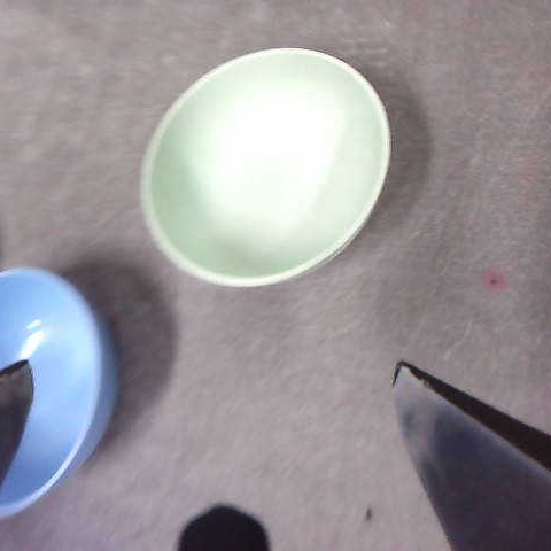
Prompt: Which half of the frame is the better place to drop a tool that must not touch the part of the blue bowl seen at (59,396), right or left?
[1] right [2] left
Response: [1]

Prompt: Suppose a robot must pull the blue bowl seen at (59,396), not push it, so it ends up further off-centre in the image. Which side of the blue bowl seen at (59,396) should the gripper hold, right or left?
[1] right [2] left
Response: [2]

